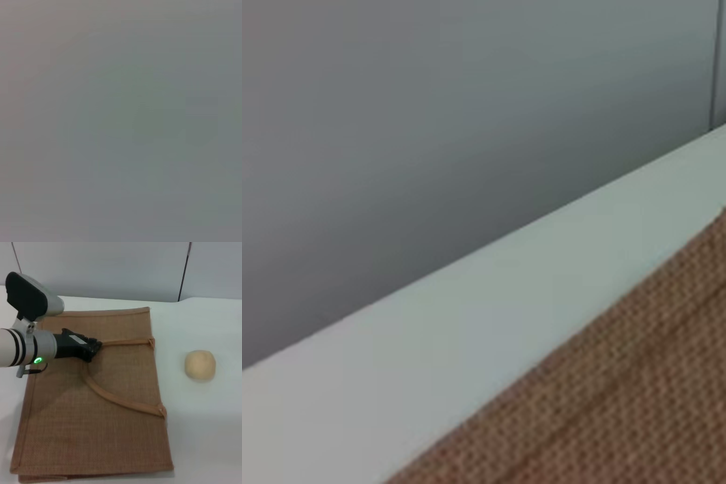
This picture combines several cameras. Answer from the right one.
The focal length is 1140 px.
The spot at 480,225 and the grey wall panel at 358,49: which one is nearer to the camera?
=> grey wall panel at 358,49
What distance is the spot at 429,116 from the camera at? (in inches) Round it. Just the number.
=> 13
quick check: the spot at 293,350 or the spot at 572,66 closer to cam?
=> spot at 293,350
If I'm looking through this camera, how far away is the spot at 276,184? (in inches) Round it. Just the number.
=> 12
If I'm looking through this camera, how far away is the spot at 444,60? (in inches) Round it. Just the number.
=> 13
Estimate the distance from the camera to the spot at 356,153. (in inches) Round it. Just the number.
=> 13
